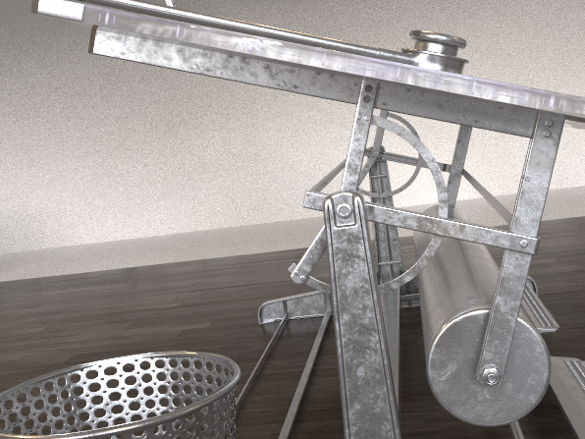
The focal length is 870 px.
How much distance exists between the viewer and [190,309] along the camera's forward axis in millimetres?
3545

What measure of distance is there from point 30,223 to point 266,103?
2.06m

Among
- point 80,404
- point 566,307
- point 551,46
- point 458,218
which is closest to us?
point 80,404

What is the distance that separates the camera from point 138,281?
4.48 metres

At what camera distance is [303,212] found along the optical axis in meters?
6.43

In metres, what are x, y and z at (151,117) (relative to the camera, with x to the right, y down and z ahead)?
(-1.05, -0.76, 6.48)

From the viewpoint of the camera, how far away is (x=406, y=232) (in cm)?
500

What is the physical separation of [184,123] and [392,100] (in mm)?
5228

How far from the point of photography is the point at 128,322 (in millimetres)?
3459

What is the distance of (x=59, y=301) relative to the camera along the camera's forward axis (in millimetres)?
4192

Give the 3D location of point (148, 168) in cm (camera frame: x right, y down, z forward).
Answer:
(-108, -38, 654)

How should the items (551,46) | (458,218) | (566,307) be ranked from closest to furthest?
(458,218) < (566,307) < (551,46)

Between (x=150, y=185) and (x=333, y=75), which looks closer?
(x=333, y=75)

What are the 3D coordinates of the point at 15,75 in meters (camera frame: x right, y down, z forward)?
(-2.10, -1.09, 6.57)

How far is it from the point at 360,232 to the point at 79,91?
18.3 ft

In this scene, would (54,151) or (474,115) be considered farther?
(54,151)

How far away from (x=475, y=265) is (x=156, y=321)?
1888 millimetres

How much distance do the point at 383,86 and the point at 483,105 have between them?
0.51 feet

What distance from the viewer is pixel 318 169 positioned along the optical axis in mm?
6378

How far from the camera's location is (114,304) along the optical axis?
3886 mm

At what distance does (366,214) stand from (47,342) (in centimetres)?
228

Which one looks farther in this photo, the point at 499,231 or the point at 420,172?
the point at 420,172

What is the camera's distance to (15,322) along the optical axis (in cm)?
378
